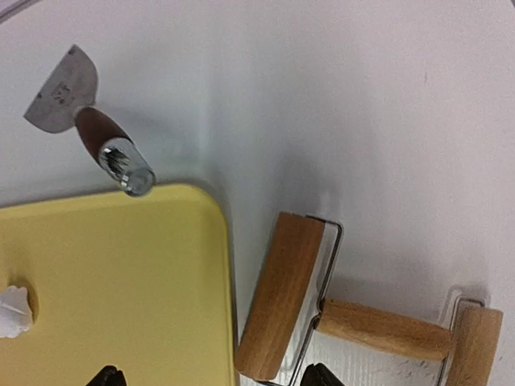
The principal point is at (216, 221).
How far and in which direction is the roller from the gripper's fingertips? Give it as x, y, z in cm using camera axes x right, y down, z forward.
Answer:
(15.6, 3.0, 5.2)
